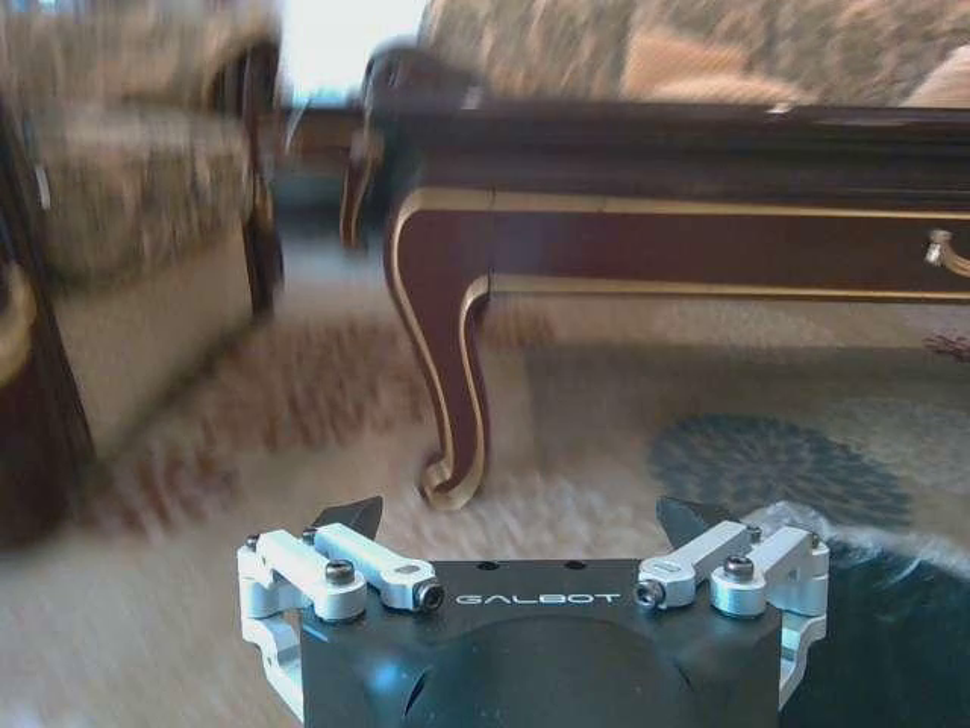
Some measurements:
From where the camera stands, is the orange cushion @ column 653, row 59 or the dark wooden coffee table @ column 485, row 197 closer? dark wooden coffee table
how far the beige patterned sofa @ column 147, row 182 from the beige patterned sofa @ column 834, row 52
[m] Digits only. 2.405
